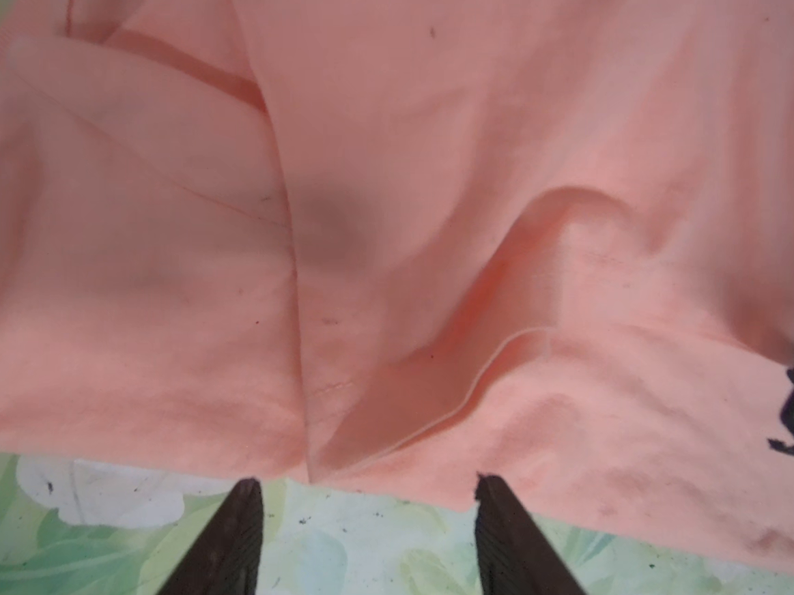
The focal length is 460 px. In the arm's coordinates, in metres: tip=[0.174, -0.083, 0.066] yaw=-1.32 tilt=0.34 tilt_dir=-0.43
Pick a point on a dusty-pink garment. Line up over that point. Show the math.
Dusty-pink garment: pixel (390, 177)
Spot straight below the gripper: (332, 384)
Error right in the picture ≈ 0.018 m
Error up in the picture ≈ 0.059 m
Picture right, in the arm's axes = (cos(yaw), sin(yaw)) = (cos(-1.32), sin(-1.32)) = (0.248, -0.969)
Picture up, in the arm's axes = (-sin(yaw), cos(yaw)) = (0.969, 0.248)
Move = error right * picture right + error up * picture up = 0.018 * (0.248, -0.969) + 0.059 * (0.969, 0.248) = (0.062, -0.003) m
New position = tip + move = (0.174, -0.083) + (0.062, -0.003) = (0.236, -0.086) m
Distance to move = sqrt(0.062^2 + (-0.003)^2) = 0.062 m
Lined up before the move (within 0.02 m)? 0.062 >= 0.02, so no
